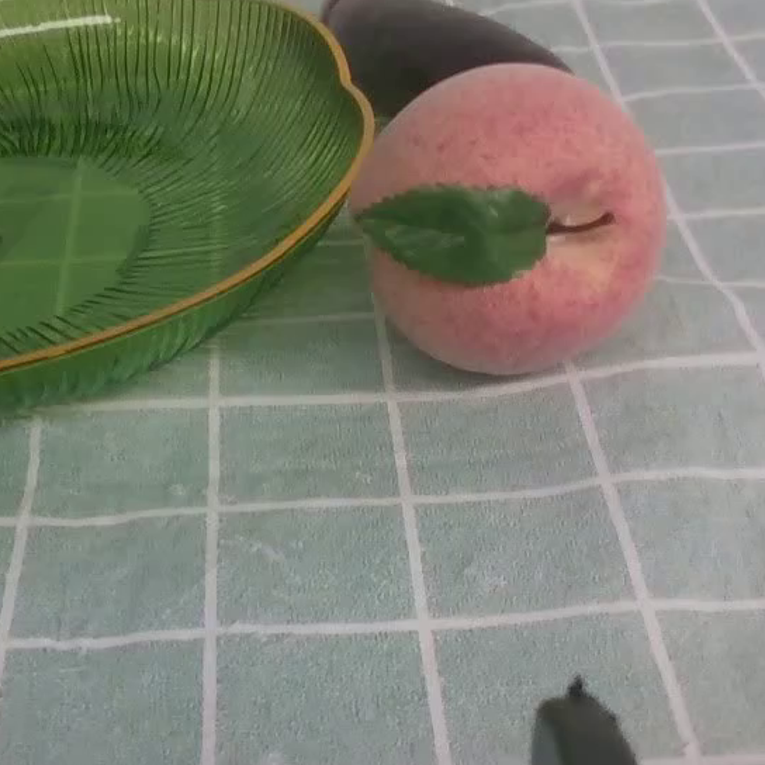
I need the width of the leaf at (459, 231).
About 1 in.
